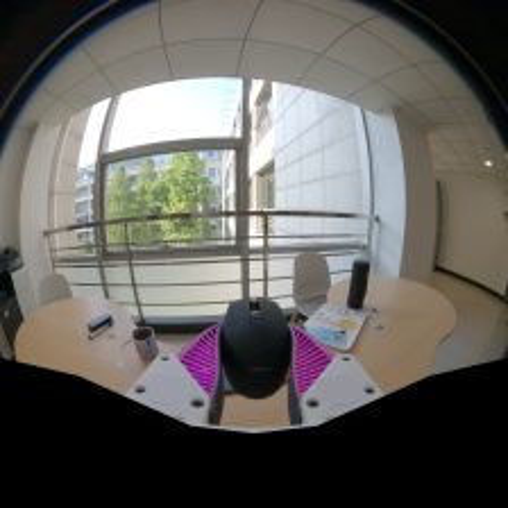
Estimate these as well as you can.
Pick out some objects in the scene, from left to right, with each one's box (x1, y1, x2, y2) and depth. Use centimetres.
1. mug: [132, 327, 159, 361]; 49.1 cm
2. white chair: [293, 252, 331, 322]; 153.9 cm
3. white illustrated book: [304, 304, 367, 349]; 65.4 cm
4. black cylindrical bottle: [347, 259, 370, 308]; 74.8 cm

